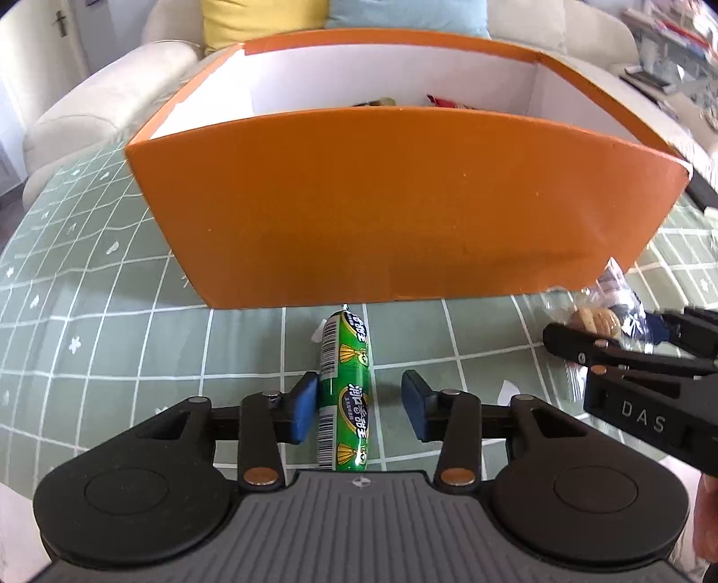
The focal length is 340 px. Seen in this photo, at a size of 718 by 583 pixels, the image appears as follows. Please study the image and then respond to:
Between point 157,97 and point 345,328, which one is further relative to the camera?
point 157,97

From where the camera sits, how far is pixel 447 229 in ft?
0.49

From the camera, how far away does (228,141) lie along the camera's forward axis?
107 mm

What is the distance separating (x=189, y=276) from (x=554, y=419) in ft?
0.59

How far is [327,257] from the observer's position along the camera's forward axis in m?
0.16

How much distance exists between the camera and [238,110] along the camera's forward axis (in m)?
0.24

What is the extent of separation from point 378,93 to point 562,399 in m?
0.30

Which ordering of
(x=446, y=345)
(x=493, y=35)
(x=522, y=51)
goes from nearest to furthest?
(x=446, y=345)
(x=522, y=51)
(x=493, y=35)

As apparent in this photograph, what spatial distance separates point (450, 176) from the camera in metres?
0.13

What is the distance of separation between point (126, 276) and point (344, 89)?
256 mm

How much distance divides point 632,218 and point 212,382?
0.854 feet

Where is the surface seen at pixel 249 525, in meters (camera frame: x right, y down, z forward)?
(-0.019, 0.039, 0.046)

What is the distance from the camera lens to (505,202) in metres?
0.14

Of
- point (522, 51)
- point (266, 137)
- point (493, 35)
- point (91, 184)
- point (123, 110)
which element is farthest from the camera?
point (493, 35)

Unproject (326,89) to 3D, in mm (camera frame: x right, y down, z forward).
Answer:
(-33, -202, 274)

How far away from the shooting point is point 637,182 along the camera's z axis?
121mm

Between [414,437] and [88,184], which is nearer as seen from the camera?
[414,437]

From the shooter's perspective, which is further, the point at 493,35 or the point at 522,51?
the point at 493,35

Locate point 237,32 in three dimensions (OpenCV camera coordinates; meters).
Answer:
(-0.349, -0.756, 0.673)

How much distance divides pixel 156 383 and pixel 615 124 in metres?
0.36

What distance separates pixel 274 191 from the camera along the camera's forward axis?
0.13m

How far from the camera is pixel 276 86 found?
266mm

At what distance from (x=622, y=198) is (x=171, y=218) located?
0.740 feet
